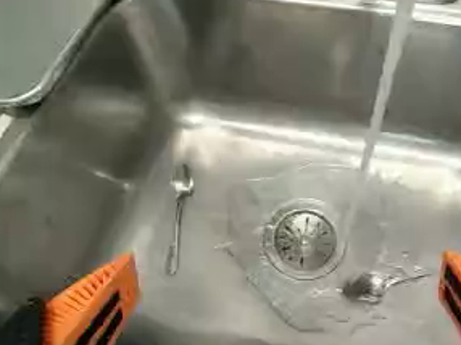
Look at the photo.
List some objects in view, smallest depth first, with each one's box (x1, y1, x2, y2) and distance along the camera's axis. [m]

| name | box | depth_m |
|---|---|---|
| metal spoon | [342, 271, 430, 303] | 0.493 |
| metal sink drain | [263, 202, 342, 281] | 0.529 |
| metal spoon | [166, 163, 195, 276] | 0.553 |

